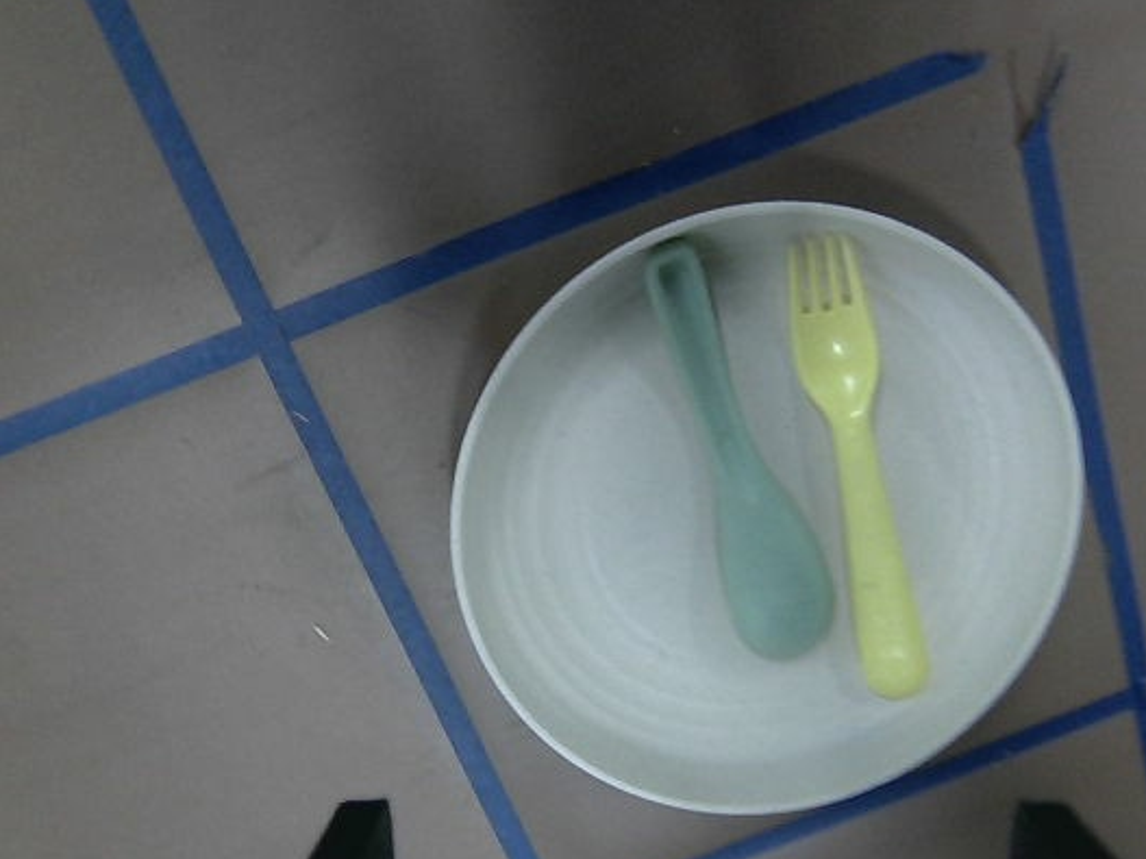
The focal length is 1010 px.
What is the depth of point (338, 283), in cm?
27.5
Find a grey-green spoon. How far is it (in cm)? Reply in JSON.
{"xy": [779, 594], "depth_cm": 32.4}
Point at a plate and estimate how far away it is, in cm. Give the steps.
Position in the image: (586, 579)
Opposite edges: (453, 507), (1081, 507)
Apparent span = 1081 − 453 = 628 px
Actual span ≈ 19.7 cm
Distance from the camera = focal length × actual span ÷ apparent span = 1010 × 19.7 ÷ 628 = 31.7 cm
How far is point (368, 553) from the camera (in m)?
0.30
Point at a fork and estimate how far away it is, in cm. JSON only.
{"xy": [833, 325], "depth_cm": 29.1}
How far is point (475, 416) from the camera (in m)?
0.29
